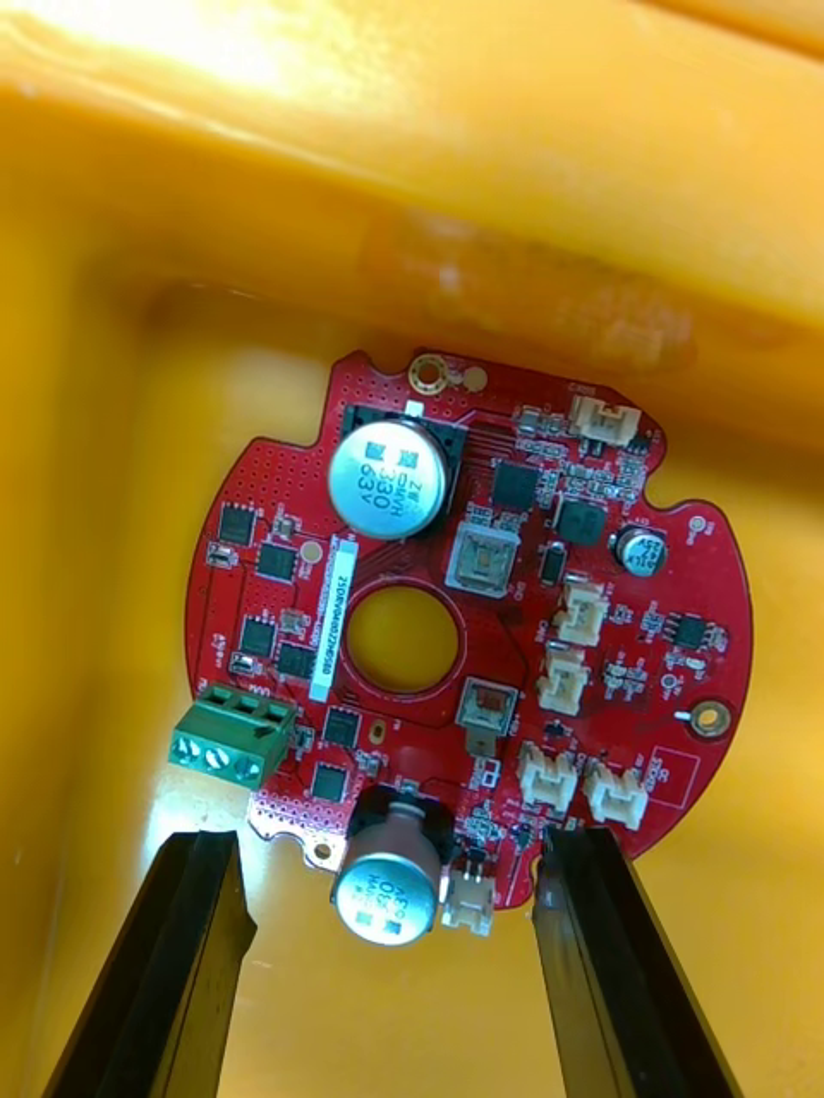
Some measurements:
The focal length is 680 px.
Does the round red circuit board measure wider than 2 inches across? Yes.
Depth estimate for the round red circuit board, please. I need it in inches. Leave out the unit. 4.3
